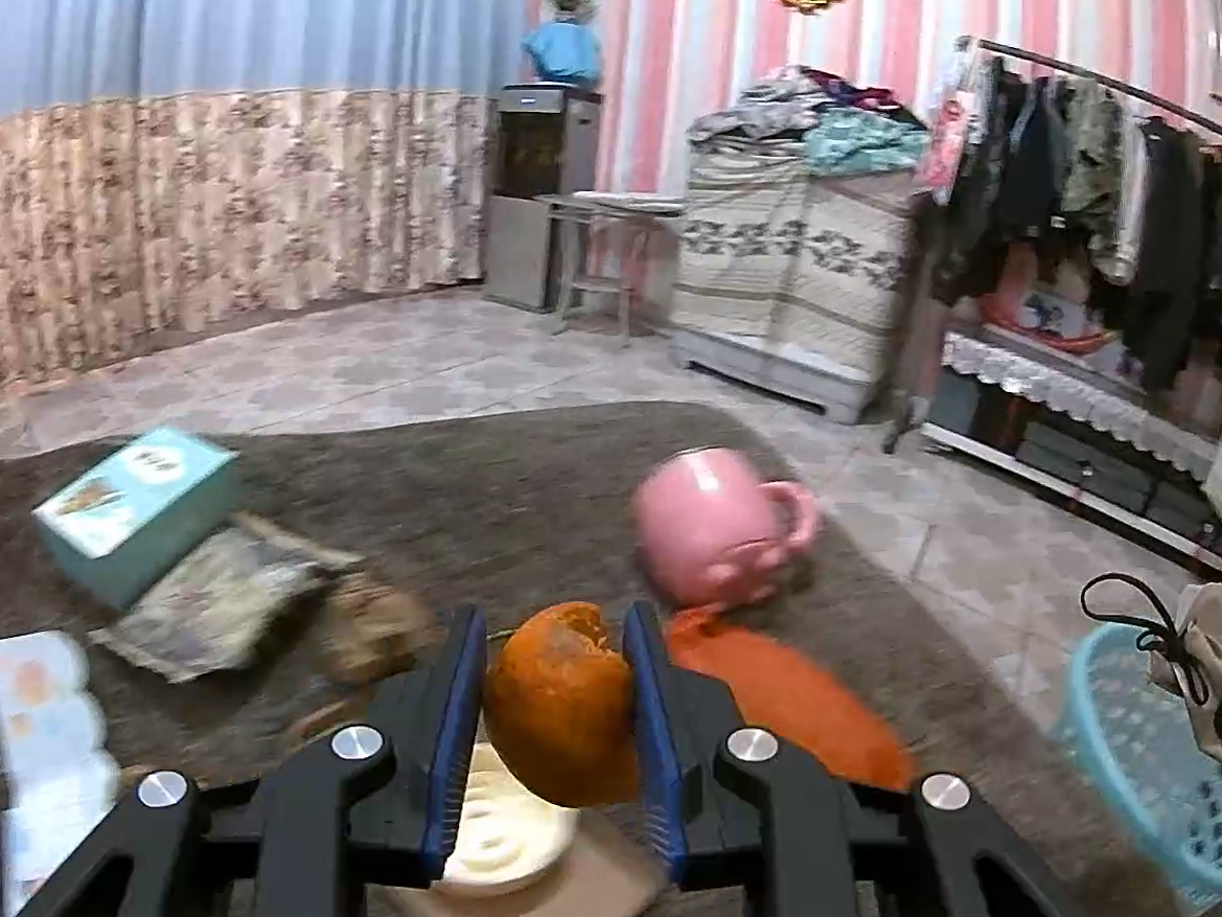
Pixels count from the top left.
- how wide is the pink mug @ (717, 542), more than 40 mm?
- Yes.
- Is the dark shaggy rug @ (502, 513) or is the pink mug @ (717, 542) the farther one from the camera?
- The dark shaggy rug.
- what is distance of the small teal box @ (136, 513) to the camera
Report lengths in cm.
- ~29.0 cm.
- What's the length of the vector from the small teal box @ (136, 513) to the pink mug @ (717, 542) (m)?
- ~0.304 m.
